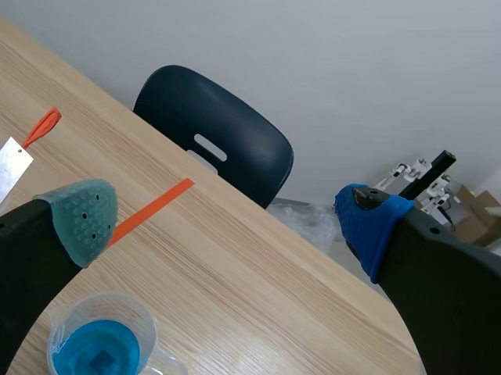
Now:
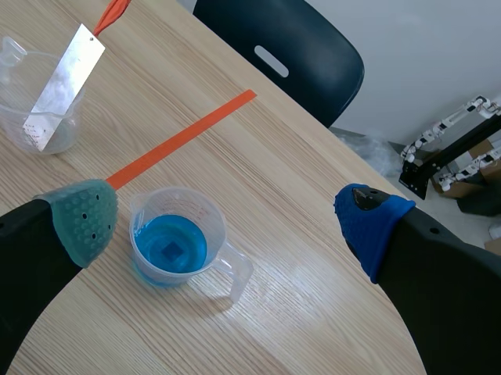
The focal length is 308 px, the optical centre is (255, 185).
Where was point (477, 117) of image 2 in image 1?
[402, 181]
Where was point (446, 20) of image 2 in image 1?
[362, 104]
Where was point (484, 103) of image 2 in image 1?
[405, 169]
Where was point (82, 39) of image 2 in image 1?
[10, 151]
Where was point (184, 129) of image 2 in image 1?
[120, 223]
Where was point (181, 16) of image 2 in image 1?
[120, 113]
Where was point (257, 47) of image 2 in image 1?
[196, 135]
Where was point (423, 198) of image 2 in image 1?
hidden
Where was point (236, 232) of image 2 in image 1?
[174, 328]
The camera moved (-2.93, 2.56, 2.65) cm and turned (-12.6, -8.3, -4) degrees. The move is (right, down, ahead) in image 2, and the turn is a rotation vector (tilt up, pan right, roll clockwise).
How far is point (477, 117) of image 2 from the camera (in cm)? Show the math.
In image 1: (402, 181)
Lens distortion: small
Without the rotation = (402, 181) rotated by (12.6, 8.3, 4) degrees = (469, 122)
Shift in x = 469 − 477 = -8 px, too small to triangulate
Depth ≈ 155.1 cm
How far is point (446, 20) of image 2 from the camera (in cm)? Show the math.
In image 1: (362, 104)
Lens distortion: small
Without the rotation = (362, 104) rotated by (12.6, 8.3, 4) degrees = (437, 28)
Shift in x = 437 − 446 = -9 px, too small to triangulate
Depth ≈ 117.6 cm
